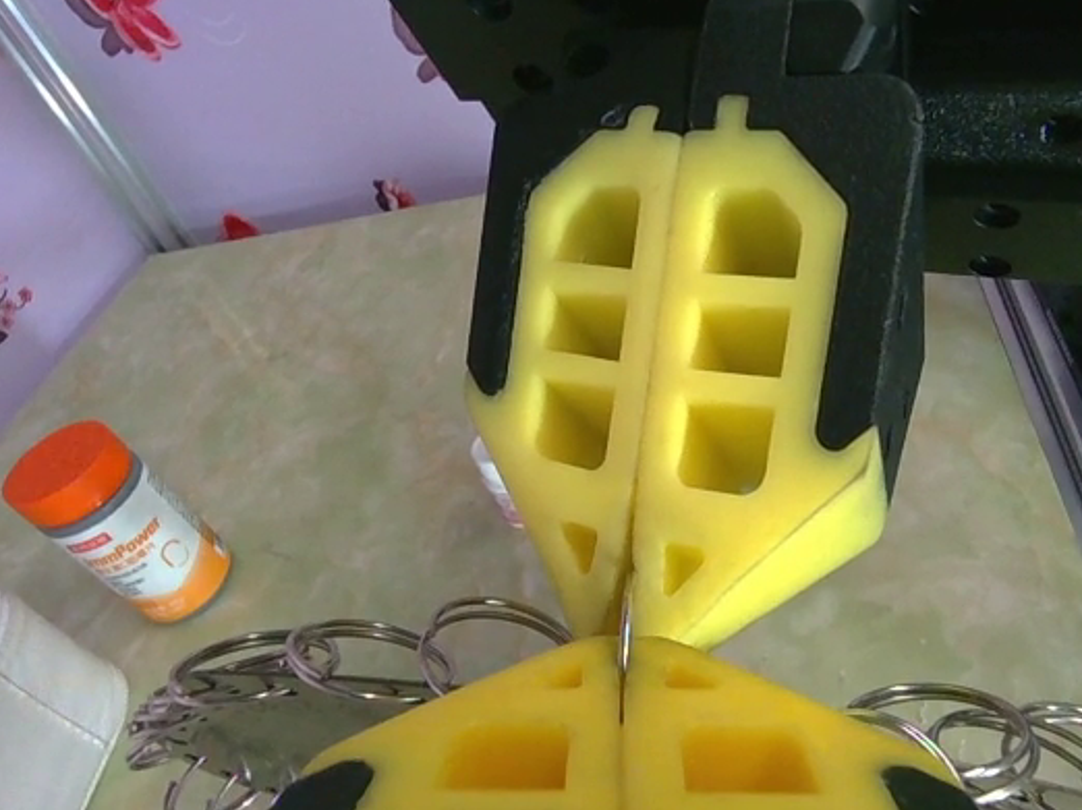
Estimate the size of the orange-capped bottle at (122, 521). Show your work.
Actual size ≈ 11.4 cm
Endpoints: (35, 446), (212, 597)
Size in the image = √((212 − 35)² + (597 − 446)²) = 233 px
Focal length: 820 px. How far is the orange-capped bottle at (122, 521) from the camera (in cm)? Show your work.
Distance from the camera = focal length × actual size ÷ size in the image = 820 × 11.4 ÷ 233 = 40.1 cm
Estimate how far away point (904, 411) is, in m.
0.104
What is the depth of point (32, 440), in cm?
59.8
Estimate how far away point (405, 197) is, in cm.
78.0
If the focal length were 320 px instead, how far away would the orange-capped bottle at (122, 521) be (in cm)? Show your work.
Distance from the camera = focal length × actual size ÷ size in the image = 320 × 11.4 ÷ 233 = 15.7 cm
